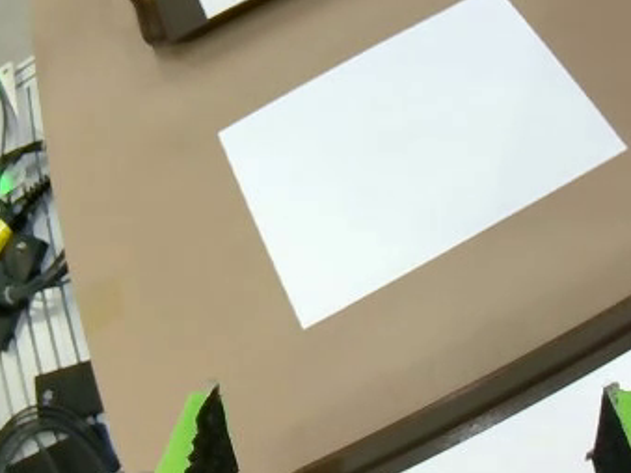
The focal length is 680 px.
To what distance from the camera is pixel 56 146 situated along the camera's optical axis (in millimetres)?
611

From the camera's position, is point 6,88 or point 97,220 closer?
point 97,220

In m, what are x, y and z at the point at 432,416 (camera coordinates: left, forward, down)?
(-0.072, 0.413, 0.114)

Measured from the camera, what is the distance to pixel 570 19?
0.48 metres

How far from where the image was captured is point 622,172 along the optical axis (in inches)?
16.91

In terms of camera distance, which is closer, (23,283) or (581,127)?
(581,127)

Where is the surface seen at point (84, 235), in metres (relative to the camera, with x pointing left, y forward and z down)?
(0.199, 0.563, 0.000)

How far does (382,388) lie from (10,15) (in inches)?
79.76

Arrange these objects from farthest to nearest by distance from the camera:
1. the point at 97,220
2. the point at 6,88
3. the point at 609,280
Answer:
the point at 6,88 > the point at 97,220 > the point at 609,280

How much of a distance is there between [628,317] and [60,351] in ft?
1.60

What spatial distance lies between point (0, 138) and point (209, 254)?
396mm

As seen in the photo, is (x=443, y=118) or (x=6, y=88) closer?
(x=443, y=118)

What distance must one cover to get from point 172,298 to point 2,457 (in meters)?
0.26

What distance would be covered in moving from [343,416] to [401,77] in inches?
10.36

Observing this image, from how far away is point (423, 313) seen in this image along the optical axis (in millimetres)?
447

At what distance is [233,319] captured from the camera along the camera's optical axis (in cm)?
49.2

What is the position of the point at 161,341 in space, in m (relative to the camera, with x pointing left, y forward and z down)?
(0.118, 0.505, 0.080)

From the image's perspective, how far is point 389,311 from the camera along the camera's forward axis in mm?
456

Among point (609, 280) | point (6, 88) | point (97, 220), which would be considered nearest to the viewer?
point (609, 280)

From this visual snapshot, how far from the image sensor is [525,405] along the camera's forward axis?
1.313ft

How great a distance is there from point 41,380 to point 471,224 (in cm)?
41.5

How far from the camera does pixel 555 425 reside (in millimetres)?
389

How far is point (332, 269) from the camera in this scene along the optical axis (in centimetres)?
49.0
